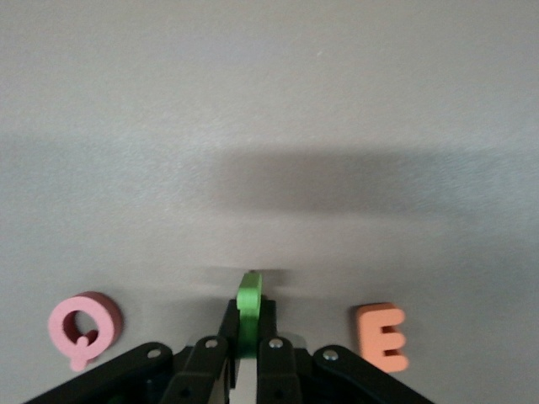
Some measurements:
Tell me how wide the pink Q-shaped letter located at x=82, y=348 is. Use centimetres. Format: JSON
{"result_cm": 3.5}

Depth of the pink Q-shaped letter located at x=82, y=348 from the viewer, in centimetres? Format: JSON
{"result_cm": 15.9}

